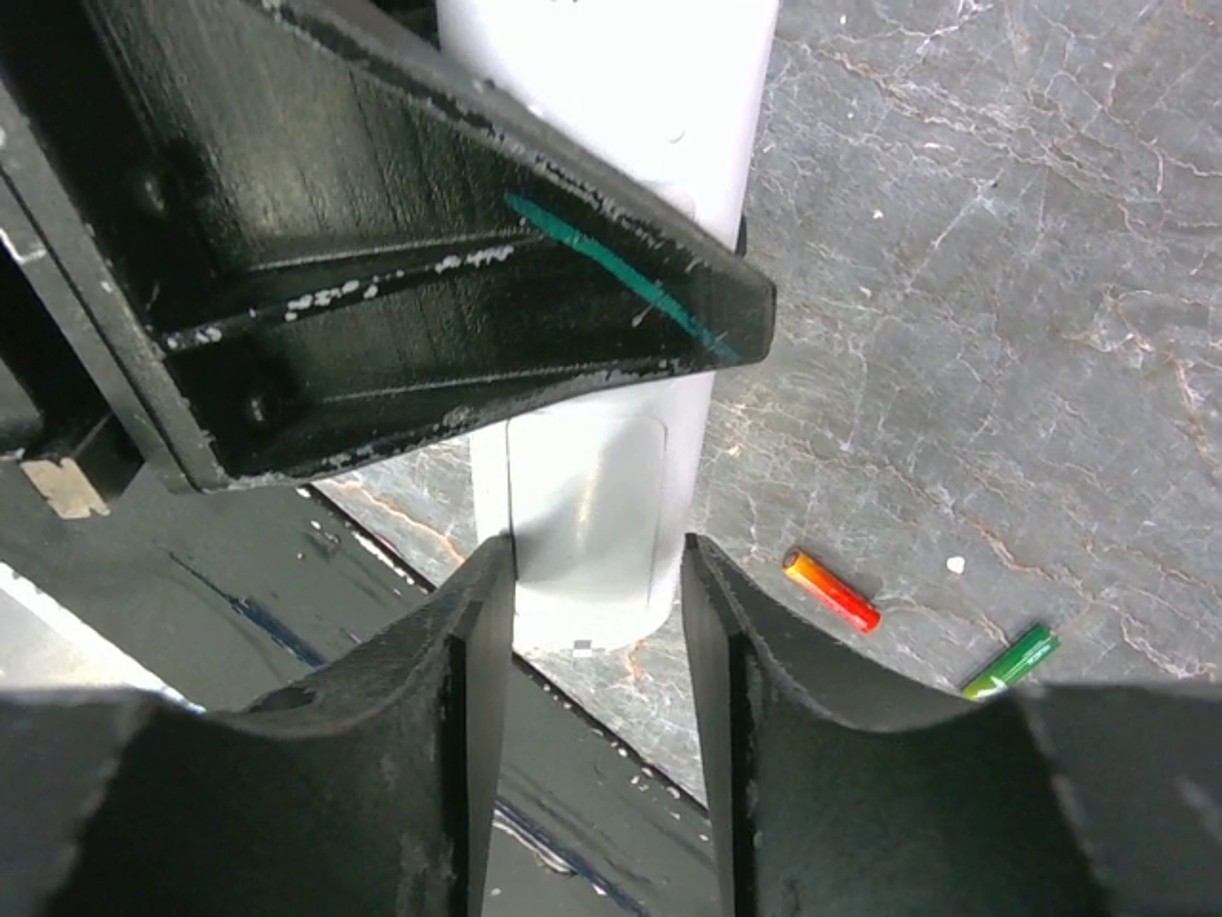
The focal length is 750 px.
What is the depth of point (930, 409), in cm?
27.4
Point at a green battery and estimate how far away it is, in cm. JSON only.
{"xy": [1009, 661], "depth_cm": 29.2}
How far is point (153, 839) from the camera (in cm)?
3.4
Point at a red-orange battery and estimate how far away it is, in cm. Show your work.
Pixel: (833, 591)
Endpoints: (789, 558), (877, 626)
Apparent span = sqrt((877 - 789)**2 + (626 - 558)**2) = 111 px
Actual span ~ 4.4 cm
Depth = focal length * actual span / apparent span = 750 * 4.4 / 111 = 29.7 cm
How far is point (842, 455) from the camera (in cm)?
28.1
